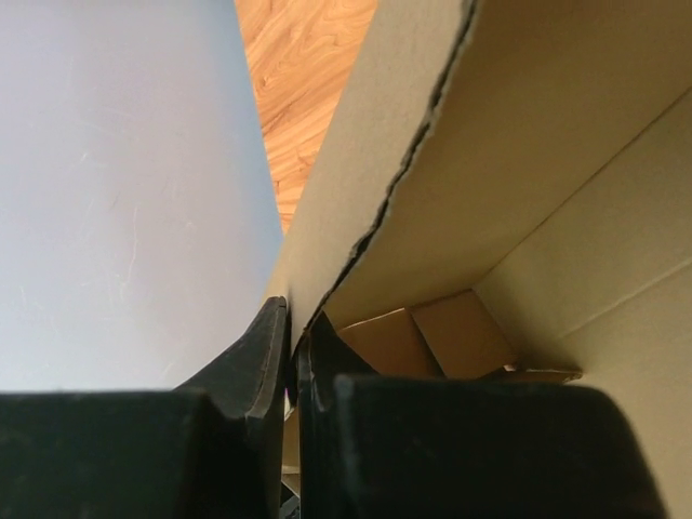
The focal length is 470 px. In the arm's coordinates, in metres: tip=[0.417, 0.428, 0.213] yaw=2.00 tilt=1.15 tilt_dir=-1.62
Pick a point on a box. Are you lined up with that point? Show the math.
Box: at (533, 177)
Where the gripper would land if lowered straight down: (632, 216)
Error right in the image ~ -0.014 m
Error up in the image ~ 0.024 m
Image right, in the arm's axes = (cos(yaw), sin(yaw)) = (cos(2.00), sin(2.00)) = (-0.416, 0.909)
Image up, in the arm's axes = (-sin(yaw), cos(yaw)) = (-0.909, -0.416)
Move = error right * image right + error up * image up = -0.014 * (-0.416, 0.909) + 0.024 * (-0.909, -0.416) = (-0.016, -0.023) m
Goal = tip + move = (0.417, 0.428) + (-0.016, -0.023) = (0.401, 0.405) m
Distance to move = sqrt((-0.016)**2 + (-0.023)**2) = 0.028 m
Lined up (within 0.02 m)? 0.028 >= 0.02, so no
